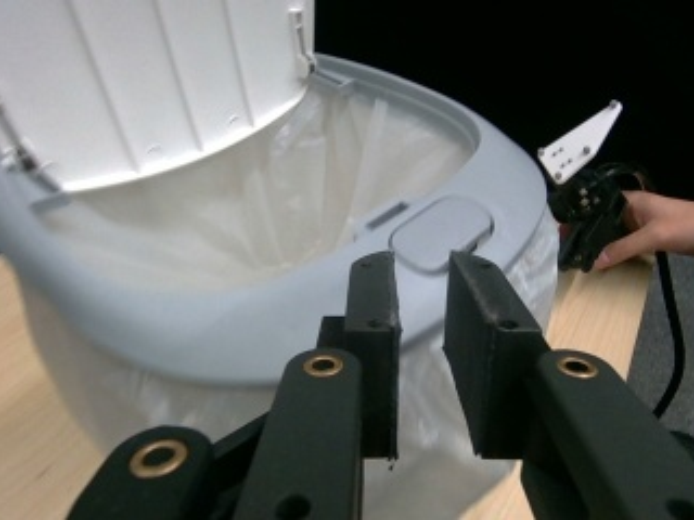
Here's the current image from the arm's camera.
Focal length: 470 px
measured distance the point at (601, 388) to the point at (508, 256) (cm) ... 10.3
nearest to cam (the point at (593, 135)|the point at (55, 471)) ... point at (55, 471)
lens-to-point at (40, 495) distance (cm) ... 33.6
